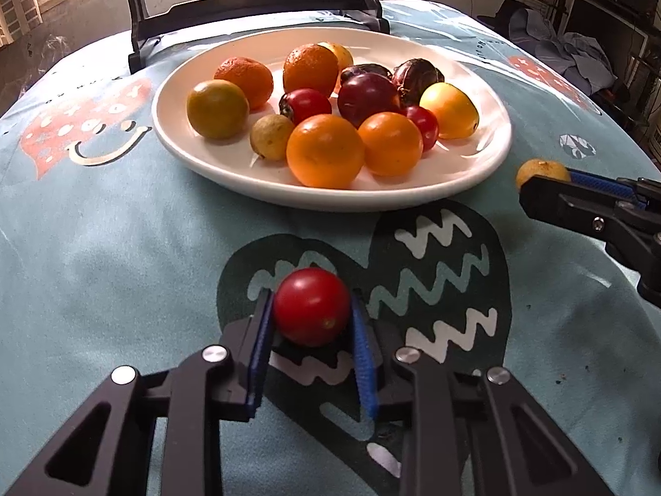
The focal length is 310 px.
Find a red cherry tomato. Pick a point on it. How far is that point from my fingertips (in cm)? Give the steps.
Where the fingertips would meet: pixel (309, 299), depth ≈ 13.1 cm
Red cherry tomato: pixel (310, 302), depth ≈ 10.1 cm
Ahead = object depth − fingertip depth = 10.1 − 13.1 = -3.0 cm
Right of the fingertips ≈ 0.1 cm
Down from the fingertips ≈ -0.7 cm
Total distance = √(ahead² + right² + down²) = √((-3.0)² + 0.1² + (-0.7)²) = 3.1 cm
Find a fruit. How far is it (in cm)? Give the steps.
Location: (324, 147)
Edge pixels: (287, 151), (364, 151)
Size in the image = 364 − 287 = 77 px
Physical size ≈ 3.6 cm
Depth = focal length × physical size ÷ size in the image = 310 × 3.6 ÷ 77 = 14.5 cm
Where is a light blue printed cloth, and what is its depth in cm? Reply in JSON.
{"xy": [59, 273], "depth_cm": 12.7}
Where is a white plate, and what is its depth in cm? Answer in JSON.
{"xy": [454, 165], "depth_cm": 17.1}
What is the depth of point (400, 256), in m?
0.14
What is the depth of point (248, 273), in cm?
13.6
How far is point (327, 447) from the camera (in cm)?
9.0
